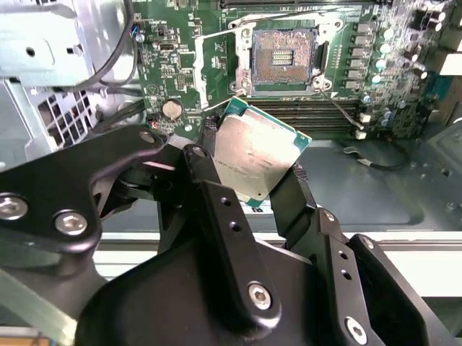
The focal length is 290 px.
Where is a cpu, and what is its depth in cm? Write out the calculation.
Position in the image: (256, 155)
Edges: (216, 135), (284, 173)
Span in pixels = √((284 - 216)² + (173 - 135)²) = 78 px
True span ≈ 4.1 cm
Depth = focal length × true span / span in pixels = 290 × 4.1 / 78 = 15.2 cm
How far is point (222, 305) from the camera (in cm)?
6.3
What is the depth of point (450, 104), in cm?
27.1
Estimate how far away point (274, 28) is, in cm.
25.8
